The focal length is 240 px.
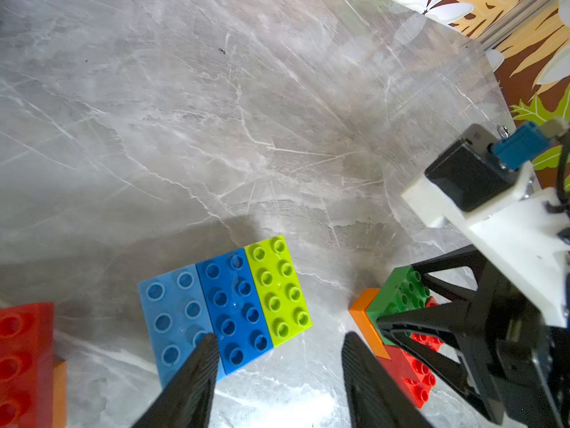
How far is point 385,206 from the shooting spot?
290 mm

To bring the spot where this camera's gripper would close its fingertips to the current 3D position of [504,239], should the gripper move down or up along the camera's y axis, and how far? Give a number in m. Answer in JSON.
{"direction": "up", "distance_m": 0.037}

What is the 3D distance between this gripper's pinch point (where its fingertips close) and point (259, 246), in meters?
0.08

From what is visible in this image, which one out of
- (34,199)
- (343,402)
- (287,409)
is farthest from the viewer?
(343,402)

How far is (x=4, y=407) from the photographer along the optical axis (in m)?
0.10

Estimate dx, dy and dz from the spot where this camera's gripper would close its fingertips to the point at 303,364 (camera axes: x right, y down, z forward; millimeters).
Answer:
(17, 66, 103)

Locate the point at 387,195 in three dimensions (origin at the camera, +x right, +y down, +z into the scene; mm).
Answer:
(124, -21, 296)

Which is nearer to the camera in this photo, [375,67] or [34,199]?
[34,199]

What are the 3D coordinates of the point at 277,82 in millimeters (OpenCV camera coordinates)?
(-9, -136, 265)

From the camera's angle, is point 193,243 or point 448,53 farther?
point 448,53

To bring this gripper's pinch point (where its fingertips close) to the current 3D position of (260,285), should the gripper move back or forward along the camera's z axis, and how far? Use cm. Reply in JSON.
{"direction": "forward", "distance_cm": 6.4}

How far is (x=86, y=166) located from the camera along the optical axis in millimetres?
166

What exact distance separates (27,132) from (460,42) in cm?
74.0

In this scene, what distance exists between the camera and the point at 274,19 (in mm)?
289

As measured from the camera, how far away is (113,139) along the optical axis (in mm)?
178

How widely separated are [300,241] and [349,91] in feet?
0.69

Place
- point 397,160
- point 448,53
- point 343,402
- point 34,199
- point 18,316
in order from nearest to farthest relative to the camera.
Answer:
point 18,316 < point 34,199 < point 343,402 < point 397,160 < point 448,53

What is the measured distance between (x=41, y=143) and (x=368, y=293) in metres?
0.28

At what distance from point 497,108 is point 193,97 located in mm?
630

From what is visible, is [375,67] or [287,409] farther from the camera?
[375,67]

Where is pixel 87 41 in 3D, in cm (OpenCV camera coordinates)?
(-15.8, -12.9, 18.7)

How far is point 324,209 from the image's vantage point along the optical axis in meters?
0.25

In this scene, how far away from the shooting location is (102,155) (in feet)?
0.56

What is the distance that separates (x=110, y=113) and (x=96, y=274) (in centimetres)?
11.3

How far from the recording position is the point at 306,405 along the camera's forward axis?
0.19 metres

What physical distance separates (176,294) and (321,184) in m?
0.17

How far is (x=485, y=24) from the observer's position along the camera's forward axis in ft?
1.91
